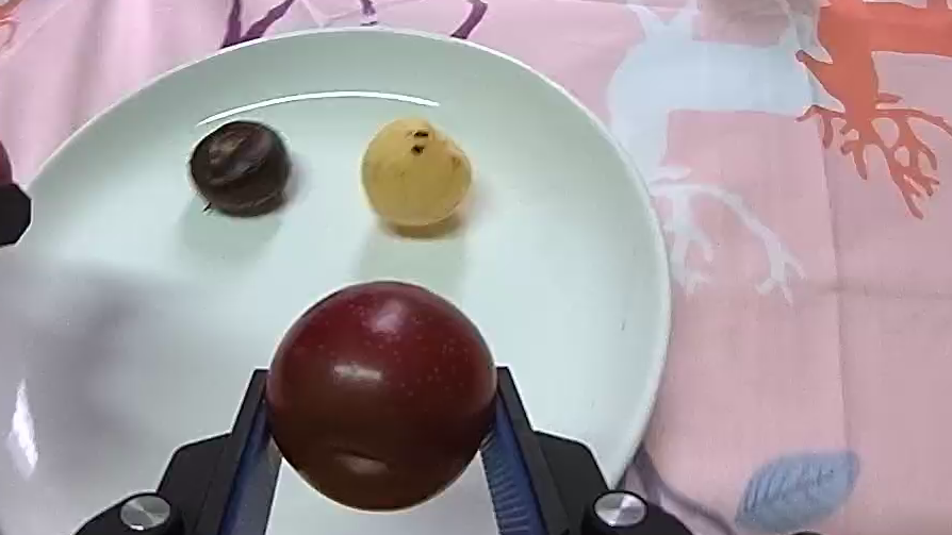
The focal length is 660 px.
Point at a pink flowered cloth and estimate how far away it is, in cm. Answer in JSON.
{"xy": [912, 361], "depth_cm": 17.1}
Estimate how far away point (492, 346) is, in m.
0.209
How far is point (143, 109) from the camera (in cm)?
28.2
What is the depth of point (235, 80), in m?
0.291
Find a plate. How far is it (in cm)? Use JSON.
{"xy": [113, 341], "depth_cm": 23.2}
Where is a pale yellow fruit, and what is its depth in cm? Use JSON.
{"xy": [414, 173], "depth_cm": 22.2}
